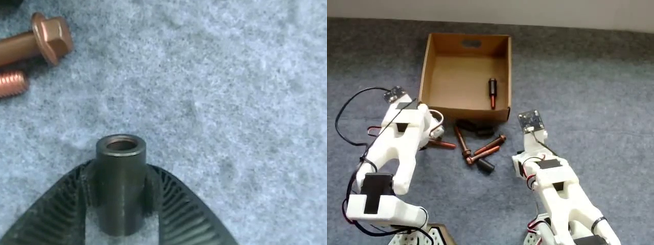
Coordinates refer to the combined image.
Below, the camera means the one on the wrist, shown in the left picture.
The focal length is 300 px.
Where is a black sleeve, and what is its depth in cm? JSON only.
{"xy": [119, 183], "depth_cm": 10.5}
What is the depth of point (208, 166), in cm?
13.3
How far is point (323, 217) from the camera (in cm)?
13.4
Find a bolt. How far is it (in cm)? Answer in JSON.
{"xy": [4, 52], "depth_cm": 11.7}
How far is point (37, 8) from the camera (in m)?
0.131
